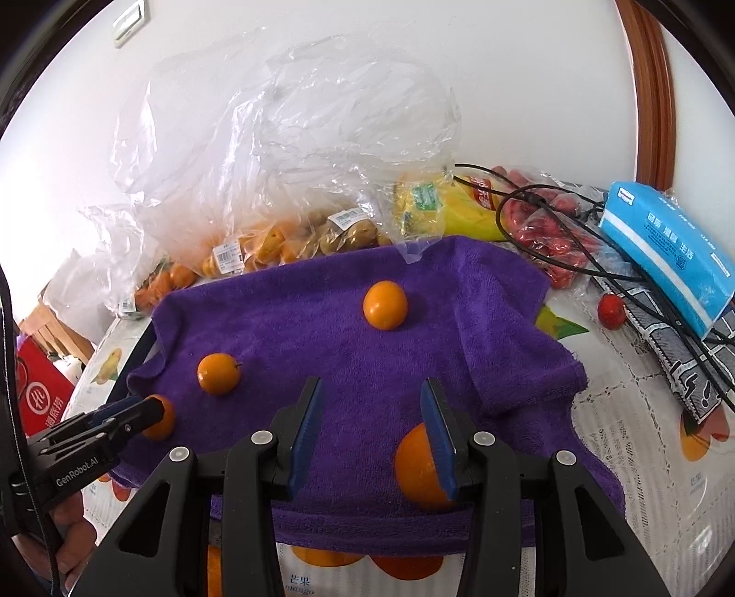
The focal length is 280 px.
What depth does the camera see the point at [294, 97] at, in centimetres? About 16.1 cm
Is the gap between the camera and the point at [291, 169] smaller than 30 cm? Yes
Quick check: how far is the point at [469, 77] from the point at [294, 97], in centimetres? About 24.9 cm
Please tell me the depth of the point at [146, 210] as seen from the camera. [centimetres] About 18.9 cm
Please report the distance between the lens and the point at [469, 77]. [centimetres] About 25.5 cm
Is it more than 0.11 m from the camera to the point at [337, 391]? Yes
